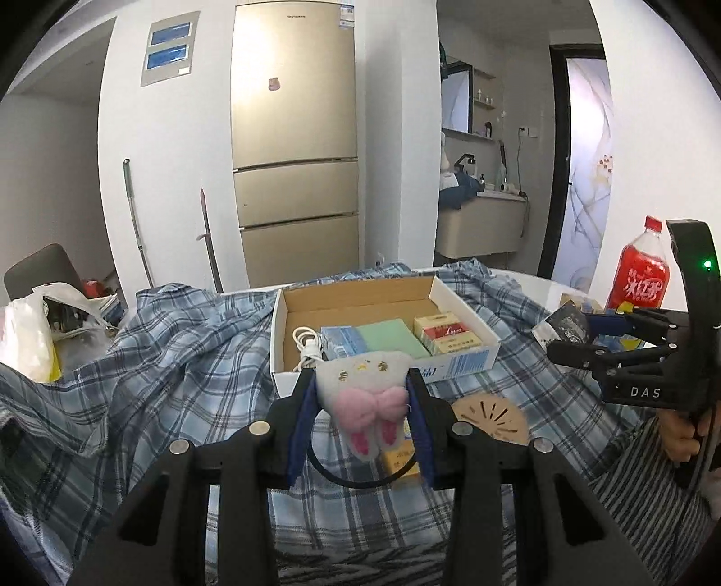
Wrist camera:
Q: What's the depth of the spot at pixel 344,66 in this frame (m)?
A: 0.844 metres
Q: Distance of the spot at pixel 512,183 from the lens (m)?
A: 1.853 metres
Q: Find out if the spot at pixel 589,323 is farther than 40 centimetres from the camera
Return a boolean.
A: false
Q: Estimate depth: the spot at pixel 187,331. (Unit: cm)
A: 33.0 centimetres
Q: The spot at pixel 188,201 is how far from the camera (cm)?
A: 128.7 centimetres
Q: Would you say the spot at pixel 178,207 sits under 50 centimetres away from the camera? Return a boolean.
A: false
